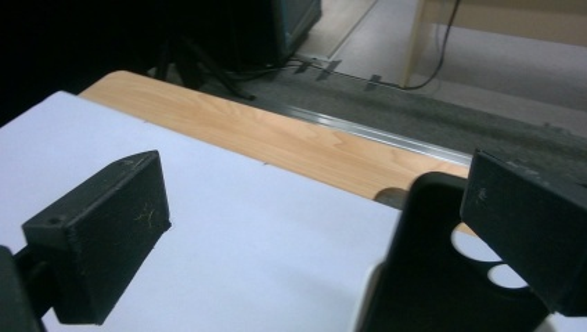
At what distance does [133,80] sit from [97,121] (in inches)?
5.12

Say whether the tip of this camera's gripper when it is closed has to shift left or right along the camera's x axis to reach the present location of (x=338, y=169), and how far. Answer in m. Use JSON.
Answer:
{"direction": "right", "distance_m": 0.047}

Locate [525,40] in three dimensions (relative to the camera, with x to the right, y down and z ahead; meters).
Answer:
(1.250, -0.673, 1.606)

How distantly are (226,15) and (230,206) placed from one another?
45.90 inches

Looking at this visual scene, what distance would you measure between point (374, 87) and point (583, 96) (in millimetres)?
902

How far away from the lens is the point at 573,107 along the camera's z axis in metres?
1.288

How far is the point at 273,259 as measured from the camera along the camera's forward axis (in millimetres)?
282

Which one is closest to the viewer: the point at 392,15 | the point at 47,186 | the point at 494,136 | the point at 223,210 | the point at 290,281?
the point at 290,281

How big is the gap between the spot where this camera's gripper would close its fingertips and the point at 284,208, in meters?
0.210

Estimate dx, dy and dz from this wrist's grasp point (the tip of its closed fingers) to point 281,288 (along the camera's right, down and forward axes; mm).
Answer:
(-19, 102, 152)

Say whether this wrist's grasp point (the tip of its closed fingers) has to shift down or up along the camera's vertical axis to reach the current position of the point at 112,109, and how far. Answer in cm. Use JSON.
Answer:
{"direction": "up", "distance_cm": 9.2}

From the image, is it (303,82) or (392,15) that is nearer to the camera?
(303,82)

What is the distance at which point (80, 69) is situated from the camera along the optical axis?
1146mm

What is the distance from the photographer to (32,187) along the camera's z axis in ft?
1.213

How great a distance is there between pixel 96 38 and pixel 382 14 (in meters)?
1.604

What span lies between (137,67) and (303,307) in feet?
4.675

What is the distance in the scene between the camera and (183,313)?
0.259 m

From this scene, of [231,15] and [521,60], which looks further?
[521,60]

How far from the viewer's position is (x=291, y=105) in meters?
1.426

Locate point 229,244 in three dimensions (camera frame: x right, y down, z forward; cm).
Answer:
(-6.3, 7.8, 29.7)

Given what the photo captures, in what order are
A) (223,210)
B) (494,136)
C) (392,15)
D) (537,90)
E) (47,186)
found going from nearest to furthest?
(223,210) → (47,186) → (494,136) → (537,90) → (392,15)

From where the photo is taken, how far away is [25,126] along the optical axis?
44.9cm

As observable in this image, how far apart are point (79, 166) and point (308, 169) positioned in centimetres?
29.5

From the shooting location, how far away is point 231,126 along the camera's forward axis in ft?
1.433

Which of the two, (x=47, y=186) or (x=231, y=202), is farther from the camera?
(x=47, y=186)

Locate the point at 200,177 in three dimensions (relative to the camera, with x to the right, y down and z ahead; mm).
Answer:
(-110, 14, 356)

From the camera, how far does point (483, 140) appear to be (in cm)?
121.3
